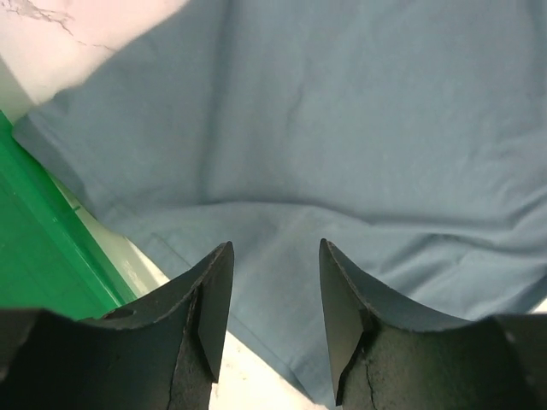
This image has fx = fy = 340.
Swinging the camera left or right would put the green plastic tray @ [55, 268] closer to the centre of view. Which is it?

Left

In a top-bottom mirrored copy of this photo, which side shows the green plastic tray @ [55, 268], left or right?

Left

